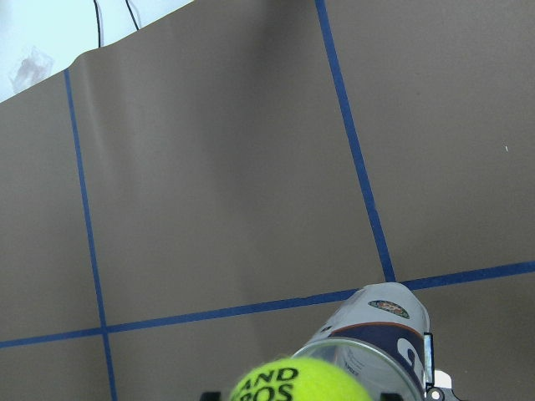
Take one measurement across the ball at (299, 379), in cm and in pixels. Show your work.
Actual size ≈ 4.0 cm
Opposite edges: (241, 379), (355, 379)
Size in the image = 355 - 241 = 114 px
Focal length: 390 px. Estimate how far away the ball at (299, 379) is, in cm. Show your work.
Depth = focal length · actual size / size in the image = 390 · 4.0 / 114 = 13.7 cm
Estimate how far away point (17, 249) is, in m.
0.626
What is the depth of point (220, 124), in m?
0.483
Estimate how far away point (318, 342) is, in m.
0.204
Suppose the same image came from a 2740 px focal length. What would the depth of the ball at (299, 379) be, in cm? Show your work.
Depth = focal length · actual size / size in the image = 2740 · 4.0 / 114 = 96.1 cm
